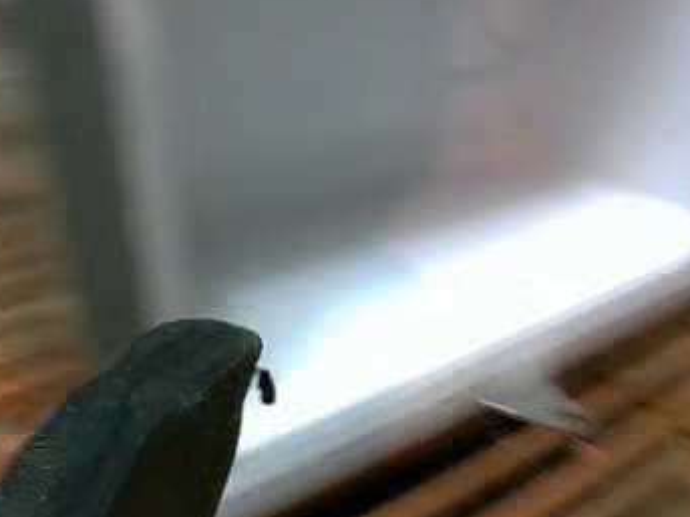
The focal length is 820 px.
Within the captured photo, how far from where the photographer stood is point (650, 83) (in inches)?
19.88

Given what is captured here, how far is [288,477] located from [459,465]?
110 mm

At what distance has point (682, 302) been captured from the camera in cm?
49.2

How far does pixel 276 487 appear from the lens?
12.97 inches

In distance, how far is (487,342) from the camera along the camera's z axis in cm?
42.0

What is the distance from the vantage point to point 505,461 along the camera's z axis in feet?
1.389

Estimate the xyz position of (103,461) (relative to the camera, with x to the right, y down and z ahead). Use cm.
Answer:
(-1.9, 1.6, 6.7)

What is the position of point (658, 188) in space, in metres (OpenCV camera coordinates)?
(0.210, -0.047, 0.526)

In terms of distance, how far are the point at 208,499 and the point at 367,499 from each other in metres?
0.295

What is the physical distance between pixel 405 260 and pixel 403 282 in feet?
0.064

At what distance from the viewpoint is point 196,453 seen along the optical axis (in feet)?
0.263

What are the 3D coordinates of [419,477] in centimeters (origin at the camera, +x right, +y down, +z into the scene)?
(3.6, 10.7, 39.0)

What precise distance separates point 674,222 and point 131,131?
0.366 m

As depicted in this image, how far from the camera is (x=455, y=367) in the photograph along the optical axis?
0.404m

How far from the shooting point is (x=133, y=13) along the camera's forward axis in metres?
0.265

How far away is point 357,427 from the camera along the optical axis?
36.1 centimetres
